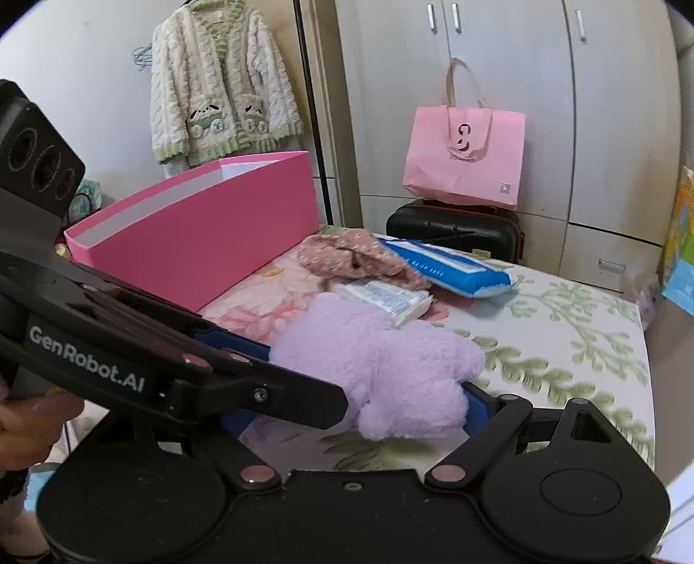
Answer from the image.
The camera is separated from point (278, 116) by 100.2 centimetres.
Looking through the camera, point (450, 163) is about 74.6 centimetres away.
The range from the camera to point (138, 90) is 103.2 centimetres.
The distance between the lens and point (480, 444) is 6.7 centimetres.
